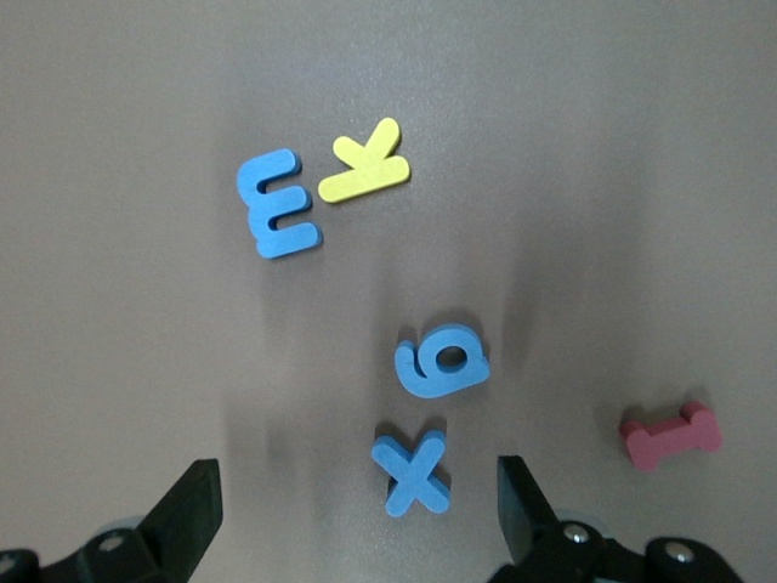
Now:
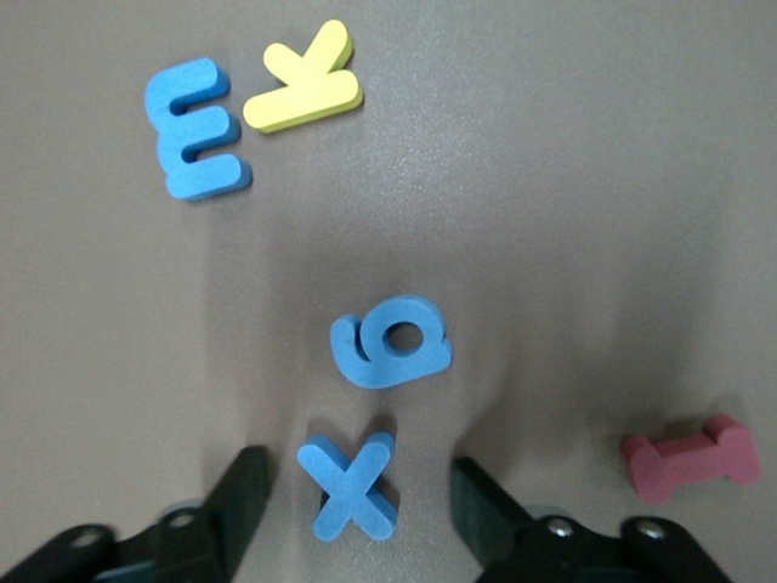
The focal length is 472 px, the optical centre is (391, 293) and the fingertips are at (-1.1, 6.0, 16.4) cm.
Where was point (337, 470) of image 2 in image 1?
[403, 462]
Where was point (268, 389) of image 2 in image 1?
[343, 401]
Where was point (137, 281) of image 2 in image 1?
[233, 323]
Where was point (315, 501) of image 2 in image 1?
[385, 486]
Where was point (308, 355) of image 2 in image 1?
[376, 374]
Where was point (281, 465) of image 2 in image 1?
[355, 460]
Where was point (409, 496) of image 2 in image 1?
[458, 478]
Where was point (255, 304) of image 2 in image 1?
[330, 336]
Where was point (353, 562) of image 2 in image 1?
[417, 532]
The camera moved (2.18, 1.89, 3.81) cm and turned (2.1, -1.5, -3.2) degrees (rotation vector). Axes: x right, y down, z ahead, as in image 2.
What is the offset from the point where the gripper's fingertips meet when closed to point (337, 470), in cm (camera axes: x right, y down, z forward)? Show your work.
Match in image 1: (403, 462)
Lens distortion: small
Without the rotation = (403, 462) rotated by (-2.1, 1.5, 3.2) degrees = (406, 483)
Disparity in x = 406 − 337 = 69 px
Pixels from centre = 406 − 391 = 15 px
Depth = (focal length × move right − pixels from centre × move ahead) / disparity = (472 × 2.18 − 15 × 3.81) / 69 = (1028.96 − 57.15) / 69 = 971.81 / 69 = 14.1 cm
Right of the camera = (x − centre x) × depth / focal length = (337 − 391) × 14.1 / 472 = -1.6 cm
Down from the camera = (y − centre y) × depth / focal length = (470 − 293) × 14.1 / 472 = 5.3 cm
Offset = (right, down, depth) − fingertips = (-1.6, 5.3, 14.1) − (-1.1, 6.0, 16.4) = (-0.5, -0.7, -2.3) cm
Between the fingers? yes
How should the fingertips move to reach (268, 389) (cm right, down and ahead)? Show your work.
Match in image 1: (343, 401)
Lens distortion: small
Without the rotation = (343, 401) rotated by (-2.1, 1.5, 3.2) degrees = (349, 417)
Disparity in x = 349 − 268 = 81 px
Pixels from centre = 349 − 391 = -42 px
Depth = (focal length × move right − pixels from centre × move ahead) / disparity = (472 × 2.18 − (-42) × 3.81) / 81 = (1028.96 − (-160.02)) / 81 = 1188.98 / 81 = 14.7 cm
Right of the camera = (x − centre x) × depth / focal length = (268 − 391) × 14.7 / 472 = -3.8 cm
Down from the camera = (y − centre y) × depth / focal length = (389 − 293) × 14.7 / 472 = 3.0 cm
Offset = (right, down, depth) − fingertips = (-3.8, 3.0, 14.7) − (-1.1, 6.0, 16.4) = (-2.7, -3.0, -1.7) cm
Between the fingers? no
